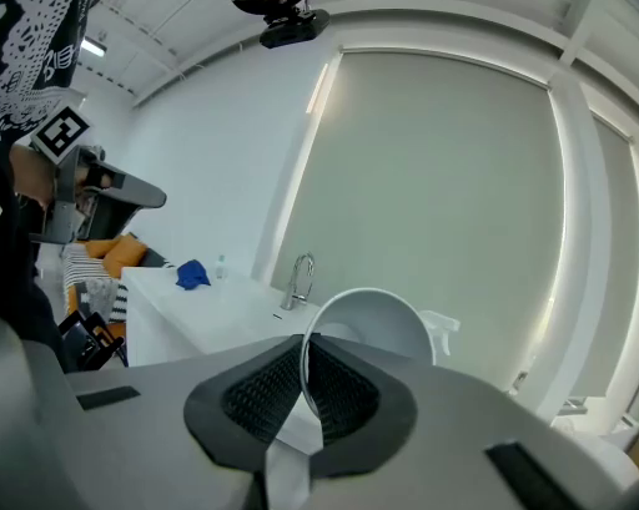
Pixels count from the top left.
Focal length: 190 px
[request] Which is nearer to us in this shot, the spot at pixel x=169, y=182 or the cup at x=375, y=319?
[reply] cup at x=375, y=319
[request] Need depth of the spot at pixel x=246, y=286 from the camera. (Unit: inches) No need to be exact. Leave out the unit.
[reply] 34
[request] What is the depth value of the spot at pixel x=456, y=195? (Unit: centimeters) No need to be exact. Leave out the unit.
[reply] 78
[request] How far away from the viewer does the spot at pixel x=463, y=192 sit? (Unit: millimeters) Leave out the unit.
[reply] 765
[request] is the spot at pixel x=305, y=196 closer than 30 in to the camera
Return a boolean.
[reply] False
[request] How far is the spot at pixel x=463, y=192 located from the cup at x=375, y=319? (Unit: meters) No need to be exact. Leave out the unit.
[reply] 0.98
